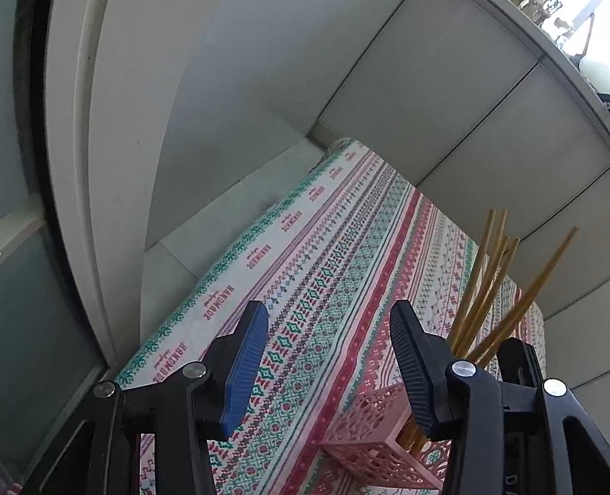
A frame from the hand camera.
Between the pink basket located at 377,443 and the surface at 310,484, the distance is 9.6 cm.
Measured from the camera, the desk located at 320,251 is 37.6 cm away.
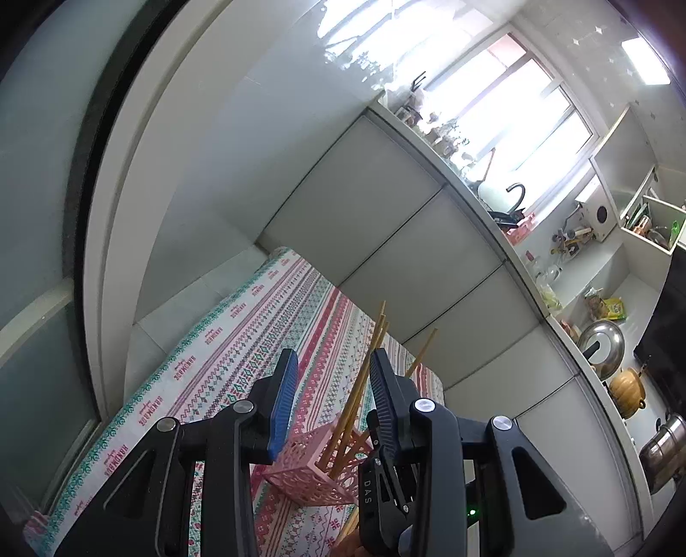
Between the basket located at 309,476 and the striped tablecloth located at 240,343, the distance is 21.7 cm.
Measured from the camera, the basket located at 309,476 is 20.1 cm away.
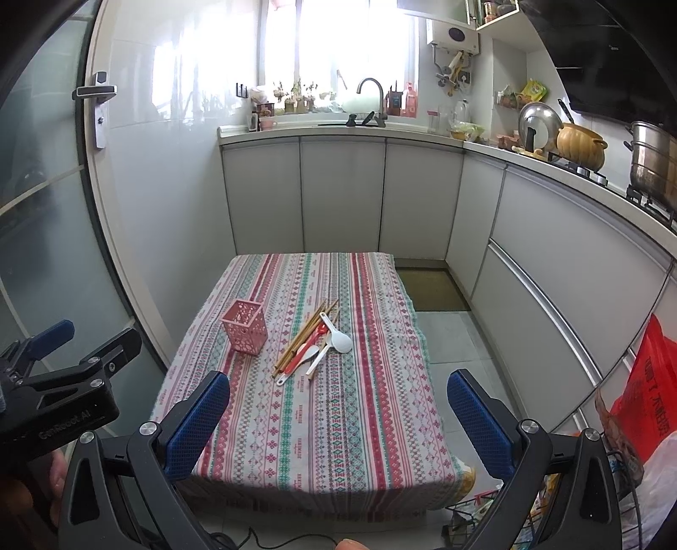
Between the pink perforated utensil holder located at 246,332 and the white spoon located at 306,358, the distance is 14.3 cm.
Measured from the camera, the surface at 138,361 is 49.0 cm away.
